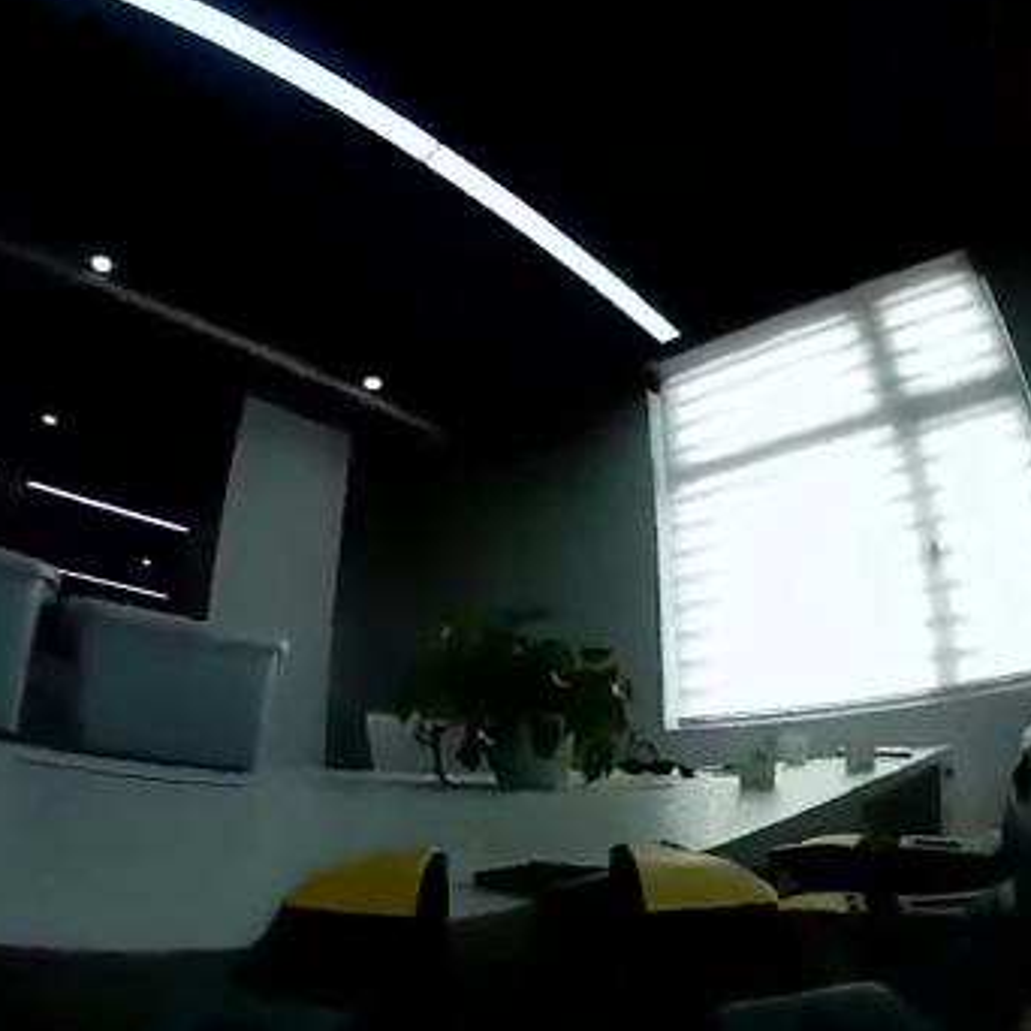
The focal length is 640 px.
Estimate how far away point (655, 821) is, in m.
0.500
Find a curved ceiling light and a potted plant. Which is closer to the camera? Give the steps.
Curved ceiling light: pixel (468, 176), depth ≈ 192.6 cm
Potted plant: pixel (529, 709), depth ≈ 106.3 cm
Depths: 106.3 < 192.6
Closer to the camera: potted plant
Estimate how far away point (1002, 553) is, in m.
1.802
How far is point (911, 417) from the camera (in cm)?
215.2
